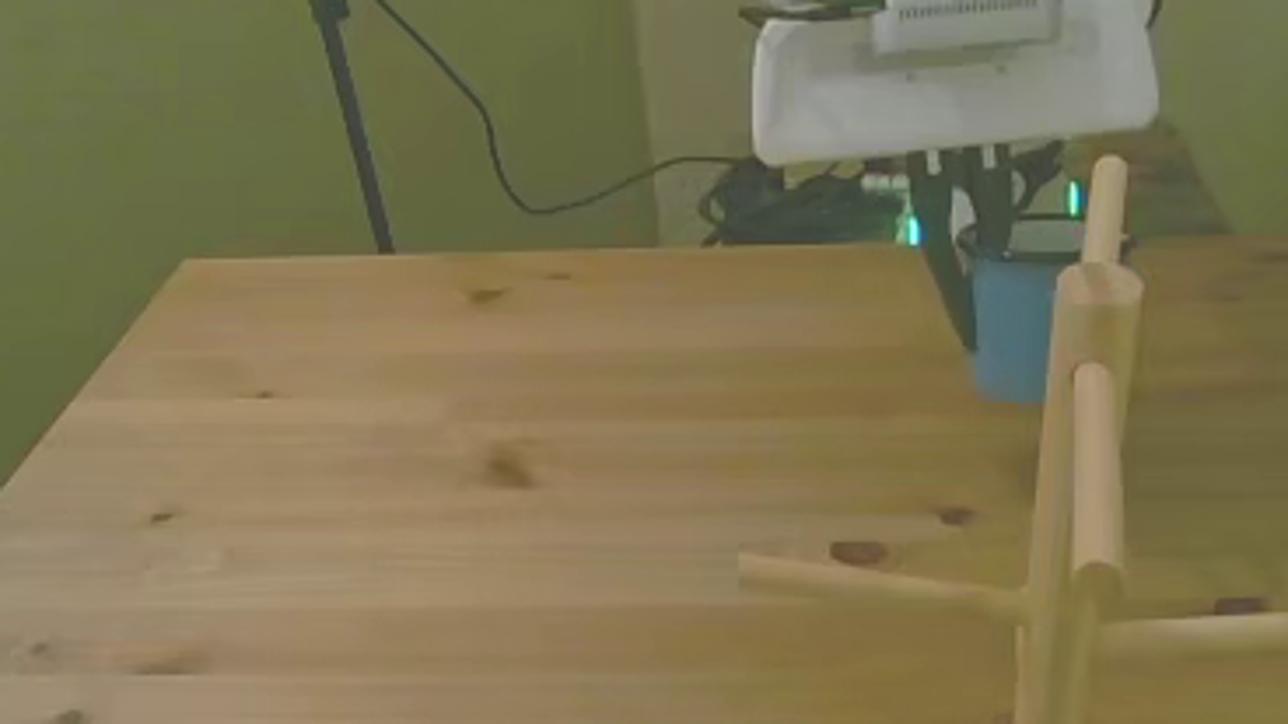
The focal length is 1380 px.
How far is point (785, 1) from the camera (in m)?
0.654
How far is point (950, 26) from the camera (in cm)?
66.0
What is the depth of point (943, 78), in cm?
66.2
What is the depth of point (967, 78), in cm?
66.3
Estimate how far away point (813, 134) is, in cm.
66.3
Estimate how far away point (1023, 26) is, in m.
0.664
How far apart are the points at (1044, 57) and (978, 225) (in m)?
0.086
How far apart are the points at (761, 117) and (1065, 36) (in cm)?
15.2
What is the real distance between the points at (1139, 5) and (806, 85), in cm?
16.5
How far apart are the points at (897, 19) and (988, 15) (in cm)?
4.3
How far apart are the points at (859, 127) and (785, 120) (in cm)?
3.6
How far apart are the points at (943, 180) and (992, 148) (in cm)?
2.8
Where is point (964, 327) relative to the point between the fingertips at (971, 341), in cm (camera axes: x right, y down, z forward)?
-0.5, -0.7, -1.2
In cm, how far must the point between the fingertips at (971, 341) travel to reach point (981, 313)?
1.9
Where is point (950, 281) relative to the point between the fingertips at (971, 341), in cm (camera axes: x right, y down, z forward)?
-1.2, -2.9, -1.4
